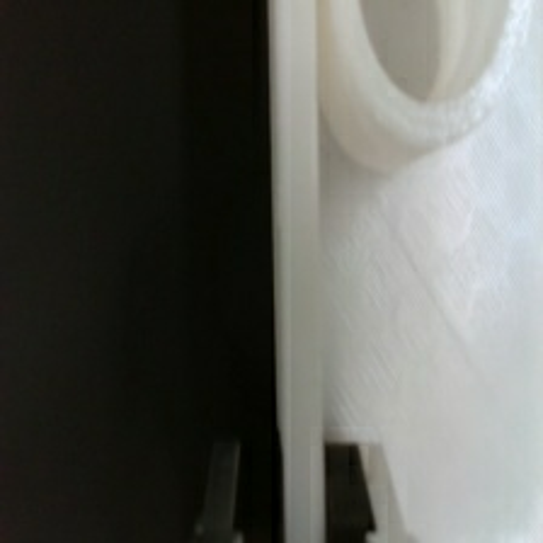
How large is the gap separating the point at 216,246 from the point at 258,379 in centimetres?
2.2

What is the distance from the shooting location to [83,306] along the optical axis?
0.317ft

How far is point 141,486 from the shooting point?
0.323 feet

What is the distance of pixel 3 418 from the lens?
0.096m

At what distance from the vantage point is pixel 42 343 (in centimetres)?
9.6

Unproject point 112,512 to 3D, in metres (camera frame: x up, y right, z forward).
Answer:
(-0.035, -0.042, 0.098)

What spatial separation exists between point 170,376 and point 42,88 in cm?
5.1

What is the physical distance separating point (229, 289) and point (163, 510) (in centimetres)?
3.6

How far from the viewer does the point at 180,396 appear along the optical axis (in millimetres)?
99

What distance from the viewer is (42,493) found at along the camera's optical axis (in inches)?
3.82

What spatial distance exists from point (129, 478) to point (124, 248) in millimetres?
33

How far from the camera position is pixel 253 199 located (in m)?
0.099

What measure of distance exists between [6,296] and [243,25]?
0.231 feet

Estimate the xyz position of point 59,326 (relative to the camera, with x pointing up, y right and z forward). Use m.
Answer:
(-0.008, -0.054, 0.096)

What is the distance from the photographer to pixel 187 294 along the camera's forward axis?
3.86 inches

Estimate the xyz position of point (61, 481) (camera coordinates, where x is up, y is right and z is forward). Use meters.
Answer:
(-0.031, -0.054, 0.097)

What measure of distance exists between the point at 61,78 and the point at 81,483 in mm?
57

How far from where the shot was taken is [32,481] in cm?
9.7
